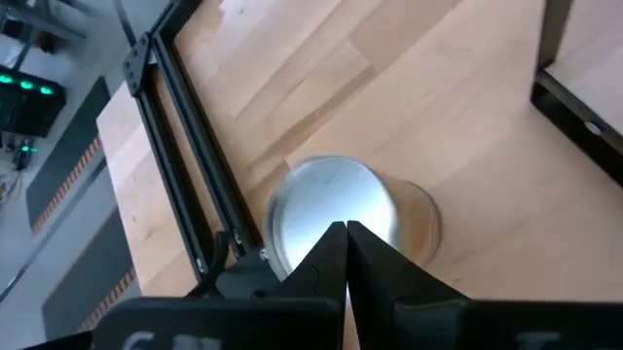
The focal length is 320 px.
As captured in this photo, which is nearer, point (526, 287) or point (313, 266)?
point (313, 266)

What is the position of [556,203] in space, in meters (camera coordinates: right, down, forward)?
(0.138, 0.015, 0.177)

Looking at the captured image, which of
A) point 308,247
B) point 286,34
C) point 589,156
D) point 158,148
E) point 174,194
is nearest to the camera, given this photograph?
point 308,247

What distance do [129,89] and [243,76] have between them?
18.7 cm

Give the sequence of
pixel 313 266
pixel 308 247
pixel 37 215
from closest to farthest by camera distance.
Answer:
1. pixel 313 266
2. pixel 308 247
3. pixel 37 215

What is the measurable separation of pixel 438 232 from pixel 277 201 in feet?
0.38

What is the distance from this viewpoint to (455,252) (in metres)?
0.20

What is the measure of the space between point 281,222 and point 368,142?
117mm

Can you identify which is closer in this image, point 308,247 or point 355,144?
point 308,247

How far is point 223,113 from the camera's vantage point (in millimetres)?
334

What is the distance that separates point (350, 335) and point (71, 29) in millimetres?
3453

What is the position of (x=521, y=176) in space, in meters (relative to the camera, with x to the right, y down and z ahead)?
(0.124, -0.001, 0.188)

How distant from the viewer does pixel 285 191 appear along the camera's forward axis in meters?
0.15

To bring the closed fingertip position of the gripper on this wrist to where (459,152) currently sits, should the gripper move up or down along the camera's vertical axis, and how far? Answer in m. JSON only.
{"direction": "up", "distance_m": 0.036}

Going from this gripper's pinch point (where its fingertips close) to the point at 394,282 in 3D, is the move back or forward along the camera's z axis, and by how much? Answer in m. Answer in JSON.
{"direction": "back", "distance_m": 0.045}

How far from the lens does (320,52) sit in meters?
0.28

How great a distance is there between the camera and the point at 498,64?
20.2cm

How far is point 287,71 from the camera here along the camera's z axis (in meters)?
0.29

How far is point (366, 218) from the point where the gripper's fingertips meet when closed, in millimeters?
28

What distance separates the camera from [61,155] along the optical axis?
7.647 feet

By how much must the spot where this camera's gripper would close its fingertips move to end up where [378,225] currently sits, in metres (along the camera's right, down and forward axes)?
(0.017, 0.001, 0.022)

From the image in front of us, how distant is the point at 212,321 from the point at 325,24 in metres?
0.29

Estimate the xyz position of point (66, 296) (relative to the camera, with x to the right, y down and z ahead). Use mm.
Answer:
(-1603, 765, 2018)

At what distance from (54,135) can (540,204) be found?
319.1 centimetres

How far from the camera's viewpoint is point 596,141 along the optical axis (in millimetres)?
157

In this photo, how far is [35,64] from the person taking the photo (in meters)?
2.93

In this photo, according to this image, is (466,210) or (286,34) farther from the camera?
(286,34)
